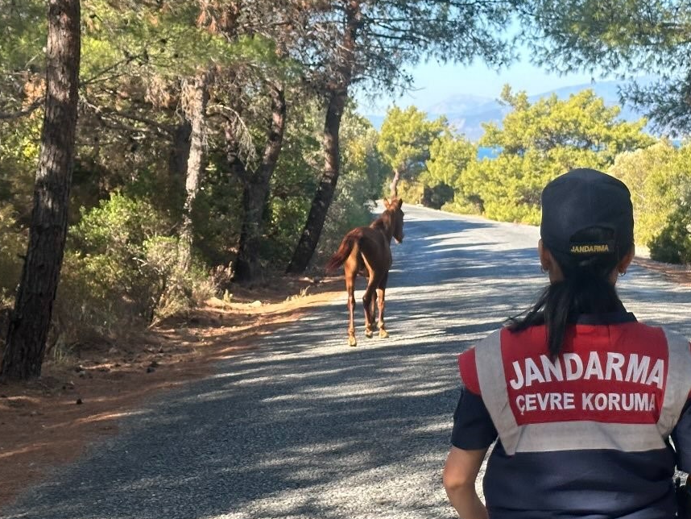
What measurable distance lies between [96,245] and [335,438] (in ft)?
41.8

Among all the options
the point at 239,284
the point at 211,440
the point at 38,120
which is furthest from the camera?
the point at 239,284

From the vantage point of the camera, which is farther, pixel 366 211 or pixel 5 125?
pixel 366 211

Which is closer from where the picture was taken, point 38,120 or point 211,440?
point 211,440

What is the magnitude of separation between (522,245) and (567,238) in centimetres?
3910

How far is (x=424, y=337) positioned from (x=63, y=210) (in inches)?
203

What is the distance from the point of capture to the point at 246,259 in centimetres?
2704

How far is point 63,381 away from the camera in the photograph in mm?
13245

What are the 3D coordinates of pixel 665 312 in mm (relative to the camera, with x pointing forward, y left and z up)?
(18602, -5117, -841)

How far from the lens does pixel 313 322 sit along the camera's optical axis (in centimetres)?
1905

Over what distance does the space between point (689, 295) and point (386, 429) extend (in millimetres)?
14284

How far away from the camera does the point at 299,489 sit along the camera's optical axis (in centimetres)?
788

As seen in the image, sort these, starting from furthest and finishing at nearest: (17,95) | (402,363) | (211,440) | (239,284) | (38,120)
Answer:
(239,284) > (38,120) > (17,95) > (402,363) > (211,440)

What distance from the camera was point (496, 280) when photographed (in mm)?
25512

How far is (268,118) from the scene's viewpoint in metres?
28.0

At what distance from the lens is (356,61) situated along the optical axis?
1090 inches

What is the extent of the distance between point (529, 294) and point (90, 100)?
848 cm

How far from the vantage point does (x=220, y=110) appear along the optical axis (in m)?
25.5

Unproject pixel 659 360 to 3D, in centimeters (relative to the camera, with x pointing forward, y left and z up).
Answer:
(250, -68, -22)

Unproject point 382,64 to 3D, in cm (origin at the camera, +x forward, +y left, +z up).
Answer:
(2871, -90, 473)

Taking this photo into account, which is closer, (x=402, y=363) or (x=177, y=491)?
(x=177, y=491)

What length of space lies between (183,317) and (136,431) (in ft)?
32.4

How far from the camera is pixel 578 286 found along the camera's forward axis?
8.46ft
